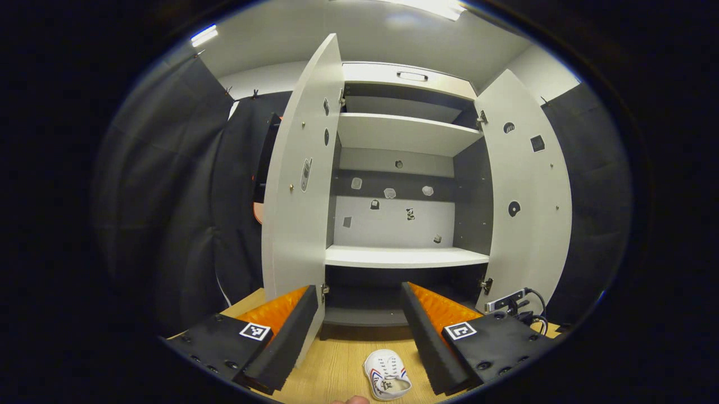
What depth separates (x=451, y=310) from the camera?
0.285 feet

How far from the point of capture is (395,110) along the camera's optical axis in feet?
2.04

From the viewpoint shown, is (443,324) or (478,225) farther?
(478,225)

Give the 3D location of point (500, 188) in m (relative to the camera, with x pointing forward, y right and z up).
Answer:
(0.360, 0.375, 0.046)

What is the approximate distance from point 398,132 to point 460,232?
1.485 ft

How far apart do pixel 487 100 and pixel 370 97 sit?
0.42 meters

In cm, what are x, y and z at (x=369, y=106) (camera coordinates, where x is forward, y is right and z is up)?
(62.2, 4.8, 43.8)

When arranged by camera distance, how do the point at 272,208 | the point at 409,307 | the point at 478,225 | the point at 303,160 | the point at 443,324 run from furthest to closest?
the point at 478,225, the point at 303,160, the point at 272,208, the point at 409,307, the point at 443,324

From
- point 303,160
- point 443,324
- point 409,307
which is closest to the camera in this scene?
point 443,324

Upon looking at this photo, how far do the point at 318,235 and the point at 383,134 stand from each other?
0.44 metres

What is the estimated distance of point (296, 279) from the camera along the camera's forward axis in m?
0.21

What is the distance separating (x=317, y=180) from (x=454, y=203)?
22.03 inches

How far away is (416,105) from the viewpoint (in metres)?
0.56

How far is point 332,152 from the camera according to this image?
1.357 ft

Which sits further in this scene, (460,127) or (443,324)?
(460,127)

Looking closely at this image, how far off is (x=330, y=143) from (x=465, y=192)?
492mm

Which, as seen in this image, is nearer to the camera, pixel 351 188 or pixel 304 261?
pixel 304 261

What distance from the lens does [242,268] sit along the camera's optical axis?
755mm

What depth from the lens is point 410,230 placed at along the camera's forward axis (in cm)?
63.5

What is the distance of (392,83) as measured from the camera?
0.47m

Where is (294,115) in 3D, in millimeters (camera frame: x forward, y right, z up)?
(180, -75, 118)

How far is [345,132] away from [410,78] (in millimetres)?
339

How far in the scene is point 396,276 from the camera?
0.62 m
